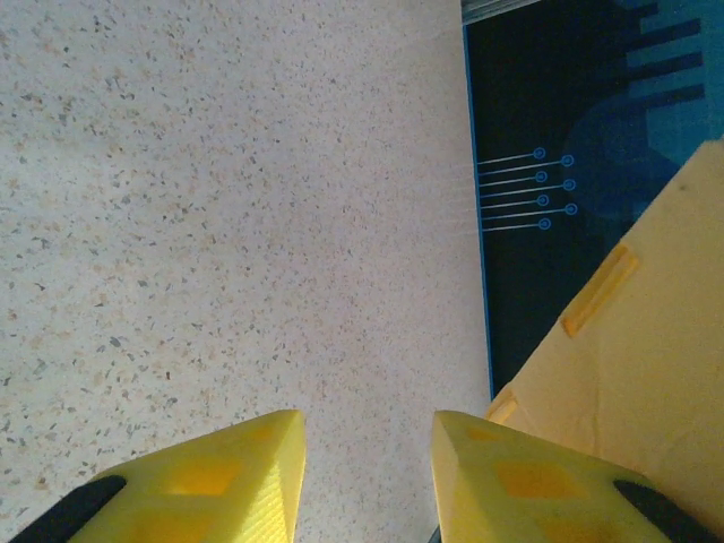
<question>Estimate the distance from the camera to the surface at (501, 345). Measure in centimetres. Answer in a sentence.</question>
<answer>The range from the camera to the surface at (501, 345) is 72.2 cm.</answer>
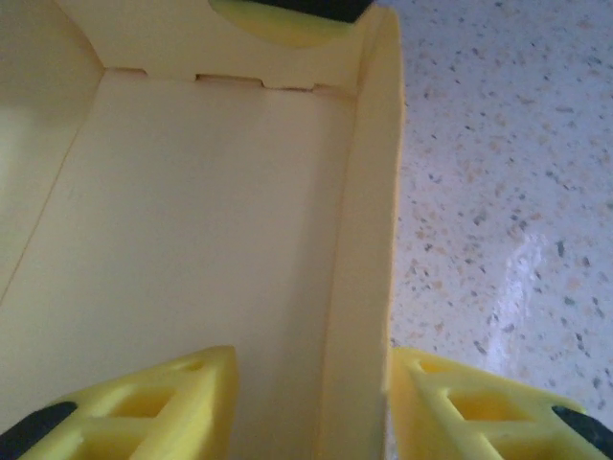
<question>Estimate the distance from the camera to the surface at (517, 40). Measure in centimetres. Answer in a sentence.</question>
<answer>The range from the camera to the surface at (517, 40) is 14.9 cm.</answer>
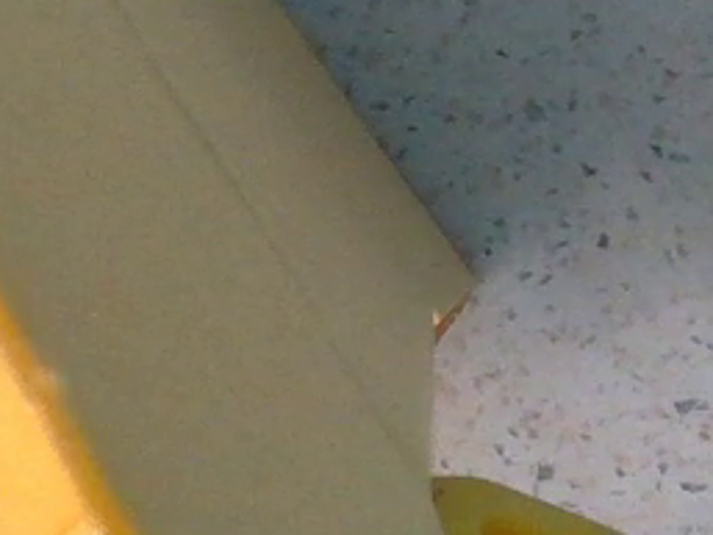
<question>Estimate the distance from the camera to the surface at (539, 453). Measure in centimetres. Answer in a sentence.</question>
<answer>The range from the camera to the surface at (539, 453) is 21.9 cm.</answer>
